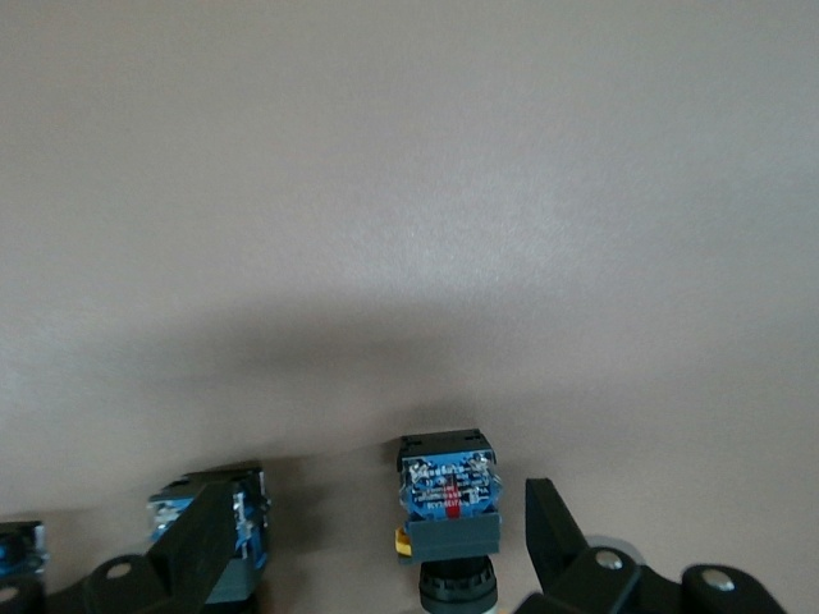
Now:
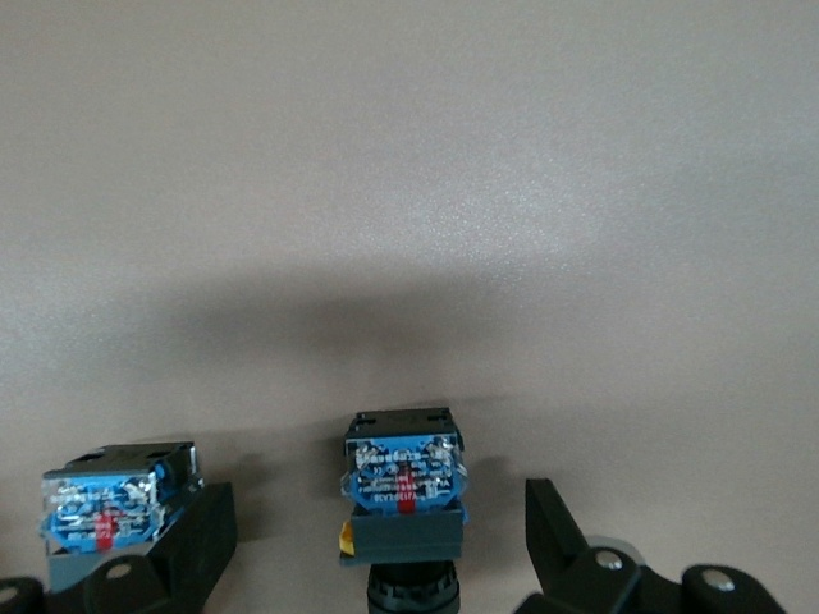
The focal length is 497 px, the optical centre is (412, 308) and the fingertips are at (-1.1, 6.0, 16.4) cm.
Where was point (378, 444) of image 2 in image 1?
[428, 461]
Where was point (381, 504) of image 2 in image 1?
[433, 511]
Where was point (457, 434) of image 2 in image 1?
[491, 450]
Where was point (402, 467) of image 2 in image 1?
[449, 478]
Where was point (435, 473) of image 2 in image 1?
[476, 483]
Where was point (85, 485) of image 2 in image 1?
[180, 506]
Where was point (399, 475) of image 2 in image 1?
[447, 485]
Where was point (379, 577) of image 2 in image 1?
[430, 573]
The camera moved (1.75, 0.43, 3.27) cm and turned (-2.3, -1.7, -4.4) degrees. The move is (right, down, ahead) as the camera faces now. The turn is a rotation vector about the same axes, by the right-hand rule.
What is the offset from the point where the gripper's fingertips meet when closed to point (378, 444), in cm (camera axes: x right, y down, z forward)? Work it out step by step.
Same point in image 1: (428, 461)
Lens distortion: small
Without the rotation = (428, 461) rotated by (2.3, 1.7, 4.4) degrees = (432, 441)
Shift in x = 432 − 378 = 54 px
Pixels from centre = 432 − 412 = 20 px
Depth = (focal length × move right − pixels from centre × move ahead) / shift = (497 × 1.75 − 20 × 3.27) / 54 = (869.75 − 65.4) / 54 = 804.35 / 54 = 14.9 cm
Right of the camera = (x − centre x) × depth / focal length = (378 − 412) × 14.9 / 497 = -1.0 cm
Down from the camera = (y − centre y) × depth / focal length = (444 − 308) × 14.9 / 497 = 4.1 cm
Offset = (right, down, depth) − fingertips = (-1.0, 4.1, 14.9) − (-1.1, 6.0, 16.4) = (0.1, -1.9, -1.5) cm
Between the fingers? no
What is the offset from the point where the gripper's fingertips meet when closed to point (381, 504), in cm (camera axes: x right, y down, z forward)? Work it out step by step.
Same point in image 1: (433, 511)
Lens distortion: small
Without the rotation = (433, 511) rotated by (2.3, 1.7, 4.4) degrees = (433, 490)
Shift in x = 433 − 381 = 52 px
Pixels from centre = 433 − 412 = 21 px
Depth = (focal length × move right − pixels from centre × move ahead) / shift = (497 × 1.75 − 21 × 3.27) / 52 = (869.75 − 68.67) / 52 = 801.08 / 52 = 15.4 cm
Right of the camera = (x − centre x) × depth / focal length = (381 − 412) × 15.4 / 497 = -1.0 cm
Down from the camera = (y − centre y) × depth / focal length = (504 − 308) × 15.4 / 497 = 6.1 cm
Offset = (right, down, depth) − fingertips = (-1.0, 6.1, 15.4) − (-1.1, 6.0, 16.4) = (0.1, 0.1, -1.0) cm
Between the fingers? yes
